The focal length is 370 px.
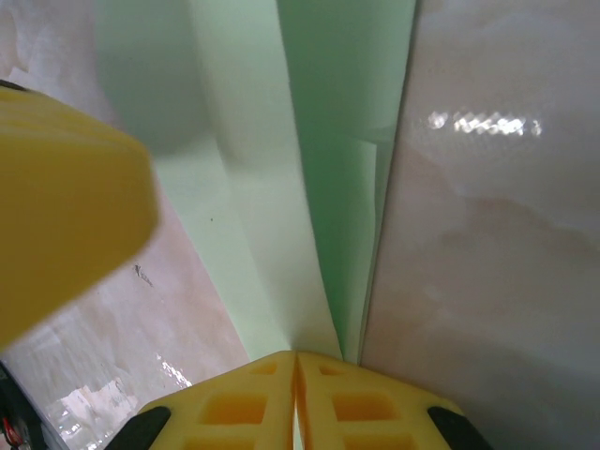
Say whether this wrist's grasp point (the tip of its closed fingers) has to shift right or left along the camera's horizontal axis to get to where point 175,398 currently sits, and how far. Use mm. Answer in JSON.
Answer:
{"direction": "left", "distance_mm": 23}

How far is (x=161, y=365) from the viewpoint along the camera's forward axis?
0.140m

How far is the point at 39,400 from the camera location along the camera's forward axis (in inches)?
11.72

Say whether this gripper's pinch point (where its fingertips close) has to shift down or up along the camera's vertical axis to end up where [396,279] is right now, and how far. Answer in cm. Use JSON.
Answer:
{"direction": "up", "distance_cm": 2.6}

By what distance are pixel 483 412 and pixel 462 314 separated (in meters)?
0.019

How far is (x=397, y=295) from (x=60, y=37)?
14.4cm

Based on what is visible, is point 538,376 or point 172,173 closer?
point 538,376

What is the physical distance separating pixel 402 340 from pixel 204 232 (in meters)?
0.060

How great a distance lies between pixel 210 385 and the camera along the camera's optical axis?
7.2 cm

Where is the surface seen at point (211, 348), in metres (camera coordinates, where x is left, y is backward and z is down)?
(0.028, -0.115, 0.037)

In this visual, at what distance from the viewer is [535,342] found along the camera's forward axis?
5.7cm

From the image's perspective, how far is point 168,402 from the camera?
6.6 cm

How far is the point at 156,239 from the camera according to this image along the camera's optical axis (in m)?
0.121

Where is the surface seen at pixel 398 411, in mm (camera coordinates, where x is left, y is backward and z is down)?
(-17, -63, 31)

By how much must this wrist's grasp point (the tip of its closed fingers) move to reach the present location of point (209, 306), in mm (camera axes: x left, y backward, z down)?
(28, -17, -12)

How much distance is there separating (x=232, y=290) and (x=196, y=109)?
48 mm

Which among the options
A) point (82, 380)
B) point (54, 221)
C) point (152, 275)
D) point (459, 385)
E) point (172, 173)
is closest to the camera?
point (54, 221)

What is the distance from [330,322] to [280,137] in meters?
0.042

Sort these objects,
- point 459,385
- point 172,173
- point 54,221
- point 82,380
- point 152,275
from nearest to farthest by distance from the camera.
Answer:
1. point 54,221
2. point 459,385
3. point 172,173
4. point 152,275
5. point 82,380

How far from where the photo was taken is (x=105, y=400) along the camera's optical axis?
194 millimetres

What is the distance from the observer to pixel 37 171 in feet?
0.132

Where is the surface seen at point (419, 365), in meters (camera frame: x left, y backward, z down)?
(-0.023, -0.070, 0.026)

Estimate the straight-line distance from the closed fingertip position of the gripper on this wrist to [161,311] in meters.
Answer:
0.062

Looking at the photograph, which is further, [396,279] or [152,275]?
[152,275]

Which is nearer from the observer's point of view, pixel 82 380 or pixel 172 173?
pixel 172 173

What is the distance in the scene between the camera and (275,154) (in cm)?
8.0
